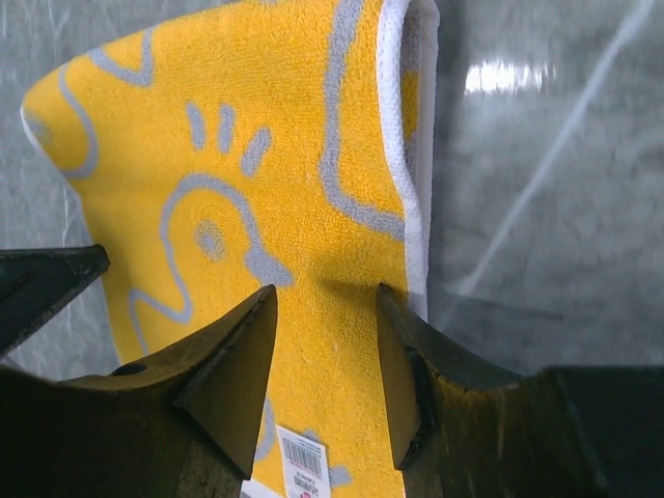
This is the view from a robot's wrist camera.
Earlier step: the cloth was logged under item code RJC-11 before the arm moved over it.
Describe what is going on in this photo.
A yellow cloth with grey line patterns and a pale edge lies on a shiny grey surface. Dark gripper fingers reach in over the cloth from the bottom of the view, and another dark pointed part comes in from the left. A small white label with a barcode shows near the bottom.
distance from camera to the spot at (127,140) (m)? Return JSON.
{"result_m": 0.204}
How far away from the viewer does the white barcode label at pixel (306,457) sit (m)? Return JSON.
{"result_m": 0.196}
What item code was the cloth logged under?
The cloth was logged under item code RJC-11.
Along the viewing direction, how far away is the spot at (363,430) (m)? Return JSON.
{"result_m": 0.168}
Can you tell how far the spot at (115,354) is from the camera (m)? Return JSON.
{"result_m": 0.320}
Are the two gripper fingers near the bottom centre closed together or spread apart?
Spread apart
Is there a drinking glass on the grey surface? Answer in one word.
No
